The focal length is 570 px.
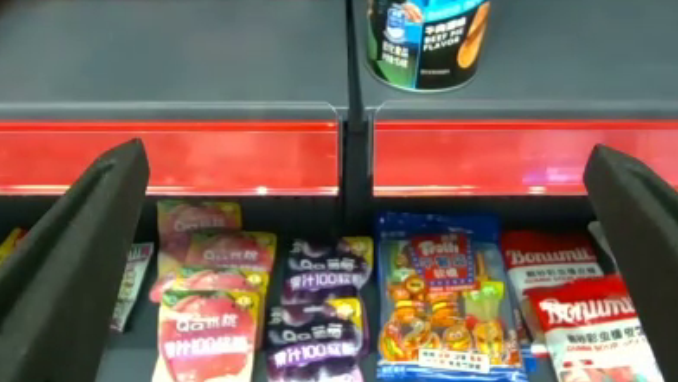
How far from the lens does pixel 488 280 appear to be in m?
0.681

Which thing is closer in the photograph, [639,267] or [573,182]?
[639,267]

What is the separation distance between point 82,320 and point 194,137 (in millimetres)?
208

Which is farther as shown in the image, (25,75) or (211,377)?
(211,377)

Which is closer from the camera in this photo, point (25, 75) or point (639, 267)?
point (639, 267)

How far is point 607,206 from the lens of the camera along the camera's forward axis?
0.374ft

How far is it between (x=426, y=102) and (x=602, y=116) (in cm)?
9.0

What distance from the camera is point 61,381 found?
7.9 cm

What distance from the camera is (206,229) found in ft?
2.498

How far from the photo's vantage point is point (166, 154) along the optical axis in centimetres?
28.9

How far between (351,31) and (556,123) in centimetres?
14.6

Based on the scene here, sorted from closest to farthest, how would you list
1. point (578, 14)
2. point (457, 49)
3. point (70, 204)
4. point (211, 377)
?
point (70, 204)
point (457, 49)
point (578, 14)
point (211, 377)

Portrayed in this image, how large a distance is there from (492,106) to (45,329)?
25.2 cm

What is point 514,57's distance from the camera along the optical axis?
12.82 inches

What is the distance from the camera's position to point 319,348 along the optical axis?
2.081ft

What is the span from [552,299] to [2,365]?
665mm

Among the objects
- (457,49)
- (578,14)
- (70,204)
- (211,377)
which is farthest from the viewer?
(211,377)

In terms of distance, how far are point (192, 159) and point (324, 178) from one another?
0.226 feet

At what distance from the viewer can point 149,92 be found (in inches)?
11.78

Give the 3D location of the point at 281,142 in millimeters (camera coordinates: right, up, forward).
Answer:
(-30, 24, 286)

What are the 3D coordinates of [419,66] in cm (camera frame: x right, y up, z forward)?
(4.2, 6.5, 29.6)

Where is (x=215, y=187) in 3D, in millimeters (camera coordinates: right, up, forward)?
(-65, 1, 294)

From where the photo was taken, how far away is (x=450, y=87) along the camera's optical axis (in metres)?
0.302
